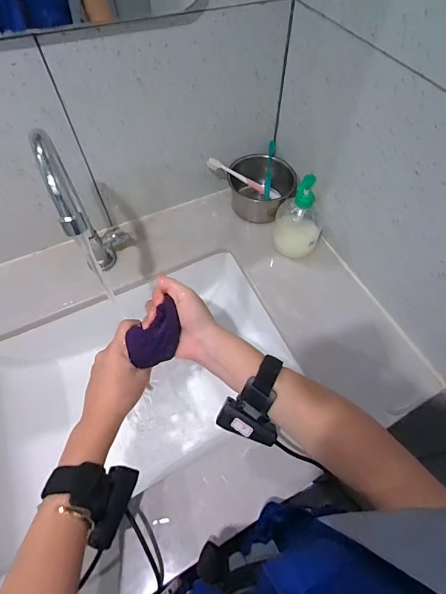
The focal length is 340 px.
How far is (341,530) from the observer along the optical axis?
12.88 inches

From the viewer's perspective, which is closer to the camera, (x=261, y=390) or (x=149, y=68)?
(x=261, y=390)

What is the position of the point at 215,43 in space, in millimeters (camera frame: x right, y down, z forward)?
(-11, -379, 453)

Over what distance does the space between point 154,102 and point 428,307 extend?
20.48 inches

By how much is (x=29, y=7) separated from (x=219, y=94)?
1.971ft

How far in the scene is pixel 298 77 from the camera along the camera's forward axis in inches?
20.33

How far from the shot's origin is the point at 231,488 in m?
0.484

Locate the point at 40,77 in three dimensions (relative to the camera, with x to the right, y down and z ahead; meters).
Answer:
(-0.230, -0.281, 0.406)

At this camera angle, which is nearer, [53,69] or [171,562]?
[53,69]

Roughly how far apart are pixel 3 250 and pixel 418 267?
2.238 feet

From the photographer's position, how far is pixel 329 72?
0.450 meters

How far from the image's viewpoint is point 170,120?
1.746ft

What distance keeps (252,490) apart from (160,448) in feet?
0.764

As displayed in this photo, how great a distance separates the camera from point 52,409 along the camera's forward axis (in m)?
0.689

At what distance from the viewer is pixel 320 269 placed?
2.115 feet

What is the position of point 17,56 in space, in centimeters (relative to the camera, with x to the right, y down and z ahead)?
(-24.4, -28.9, 38.0)

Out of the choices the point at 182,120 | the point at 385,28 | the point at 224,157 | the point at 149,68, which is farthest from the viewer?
the point at 224,157

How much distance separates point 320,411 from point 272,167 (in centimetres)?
51.1

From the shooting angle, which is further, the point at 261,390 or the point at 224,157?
the point at 224,157

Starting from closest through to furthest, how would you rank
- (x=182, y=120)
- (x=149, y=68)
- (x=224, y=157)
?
(x=149, y=68) → (x=182, y=120) → (x=224, y=157)

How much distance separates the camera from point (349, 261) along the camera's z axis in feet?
2.045

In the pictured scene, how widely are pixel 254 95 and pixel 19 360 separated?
628 mm

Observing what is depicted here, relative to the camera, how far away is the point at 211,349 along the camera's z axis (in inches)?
16.56
